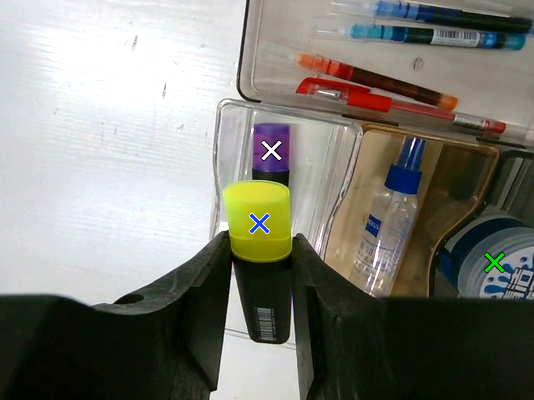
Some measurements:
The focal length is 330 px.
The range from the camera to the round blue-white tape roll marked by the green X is 19.2cm.
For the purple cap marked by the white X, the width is 2.5cm.
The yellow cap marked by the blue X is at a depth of 12.9cm.
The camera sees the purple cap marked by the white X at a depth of 22.8cm.
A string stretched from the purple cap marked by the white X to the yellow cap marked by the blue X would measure 10.8cm.
